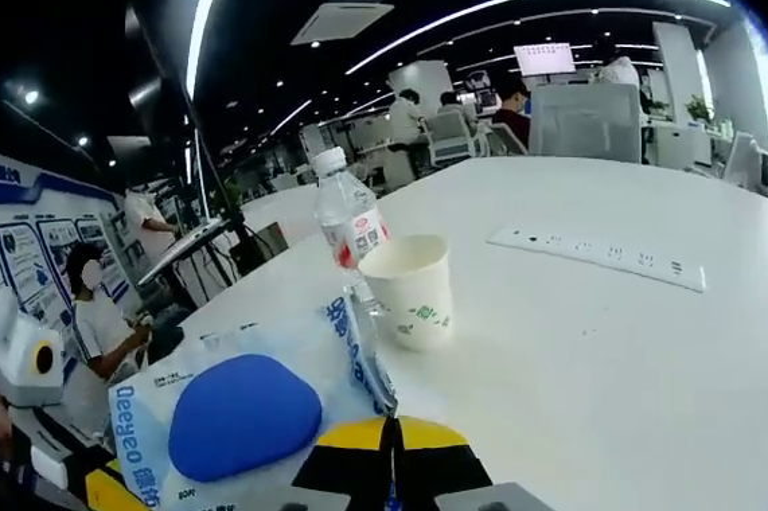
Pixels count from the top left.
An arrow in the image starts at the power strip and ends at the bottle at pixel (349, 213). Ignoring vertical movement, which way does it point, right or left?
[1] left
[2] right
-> 1
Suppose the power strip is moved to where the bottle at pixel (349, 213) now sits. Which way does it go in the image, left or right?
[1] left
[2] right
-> 1
